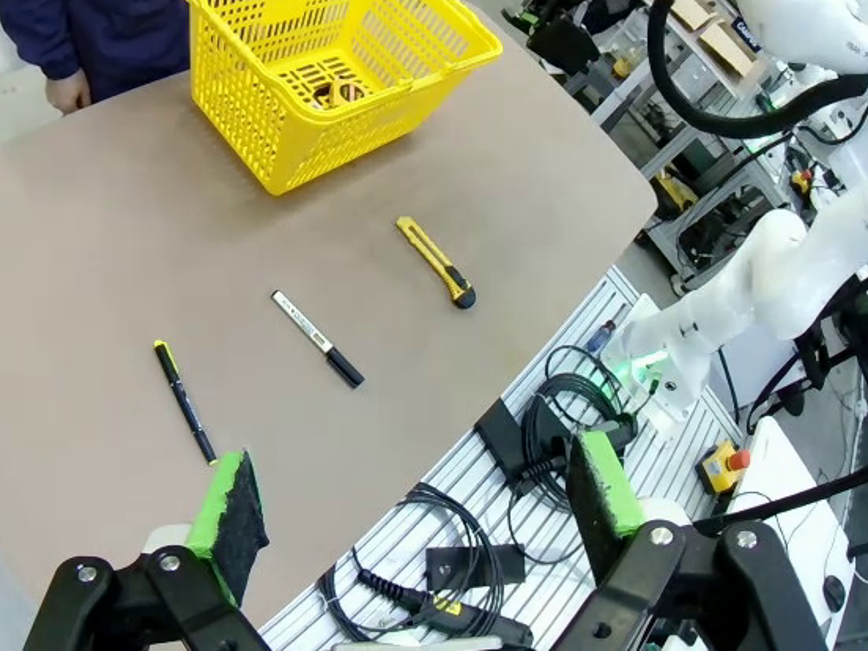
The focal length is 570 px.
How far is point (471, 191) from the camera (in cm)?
82.8
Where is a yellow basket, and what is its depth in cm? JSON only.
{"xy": [262, 148], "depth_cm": 62.0}
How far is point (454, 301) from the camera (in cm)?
71.1
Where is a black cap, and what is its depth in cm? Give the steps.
Pixel: (345, 368)
Opposite edges: (327, 351), (359, 383)
Span in pixels = sqrt((359 - 327)**2 + (383 - 351)**2) = 45 px
Physical span ~ 4.9 cm
Distance from the camera = focal length * physical span / span in pixels = 570 * 4.9 / 45 = 62.1 cm
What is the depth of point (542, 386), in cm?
88.2
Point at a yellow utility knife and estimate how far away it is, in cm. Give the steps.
Pixel: (437, 262)
Opposite edges: (403, 216), (471, 306)
Span in pixels = sqrt((471 - 403)**2 + (306 - 216)**2) = 113 px
Physical span ~ 14.5 cm
Distance from the camera = focal length * physical span / span in pixels = 570 * 14.5 / 113 = 73.1 cm
